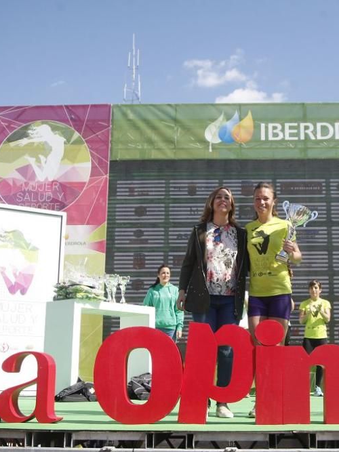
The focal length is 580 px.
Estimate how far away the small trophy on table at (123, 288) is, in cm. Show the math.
Edges: (124, 276), (120, 303)
Real size ≈ 37.3 cm
Size in pixels = sqrt((124 - 120)^2 + (303 - 276)^2) = 27 px
Distance from the camera = focal length * real size / size in pixels = 580 * 37.3 / 27 = 801.3 cm
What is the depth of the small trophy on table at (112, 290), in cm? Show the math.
Edges: (112, 274), (109, 301)
Real size ≈ 35.7 cm
Size in pixels = sqrt((112 - 109)^2 + (301 - 274)^2) = 27 px
Distance from the camera = focal length * real size / size in pixels = 580 * 35.7 / 27 = 766.9 cm
